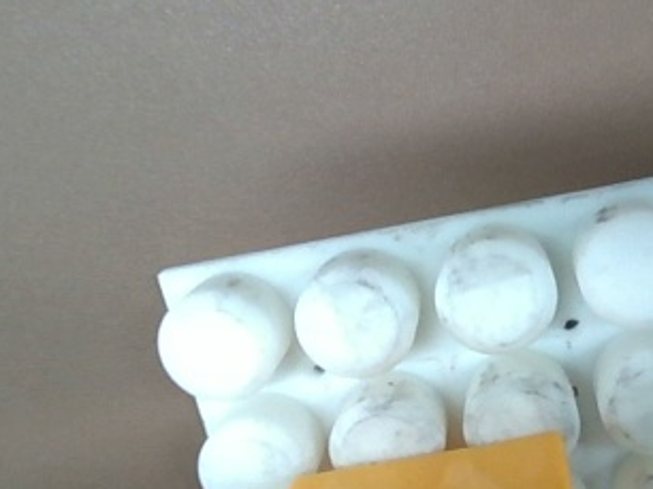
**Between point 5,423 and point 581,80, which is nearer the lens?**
Point 581,80.

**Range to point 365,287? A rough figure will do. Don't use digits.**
Eighteen centimetres.

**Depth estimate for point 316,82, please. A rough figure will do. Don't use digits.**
Twenty centimetres.

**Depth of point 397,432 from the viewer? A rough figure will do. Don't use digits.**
Nineteen centimetres.

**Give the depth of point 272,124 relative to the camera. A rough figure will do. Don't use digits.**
Twenty centimetres.

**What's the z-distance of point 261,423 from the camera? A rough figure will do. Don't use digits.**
Twenty centimetres.

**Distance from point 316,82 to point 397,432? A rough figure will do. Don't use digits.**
Eight centimetres.

